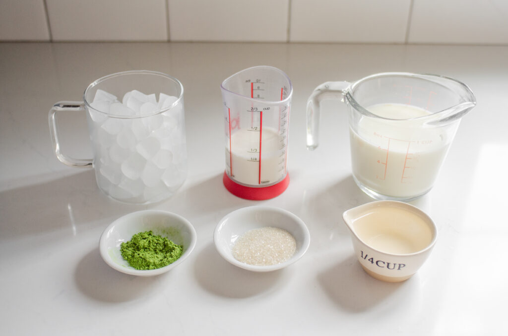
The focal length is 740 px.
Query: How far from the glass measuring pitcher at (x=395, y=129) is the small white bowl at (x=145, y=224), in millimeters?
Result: 229 millimeters or so.
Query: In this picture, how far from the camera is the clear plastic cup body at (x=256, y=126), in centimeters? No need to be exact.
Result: Estimated at 65 centimeters.
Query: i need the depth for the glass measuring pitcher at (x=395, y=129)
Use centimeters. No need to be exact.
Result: Roughly 64 centimeters.
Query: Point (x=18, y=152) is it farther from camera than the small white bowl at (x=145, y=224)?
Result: Yes
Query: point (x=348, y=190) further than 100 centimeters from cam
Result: No
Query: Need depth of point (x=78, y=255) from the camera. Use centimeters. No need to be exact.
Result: About 61 centimeters.
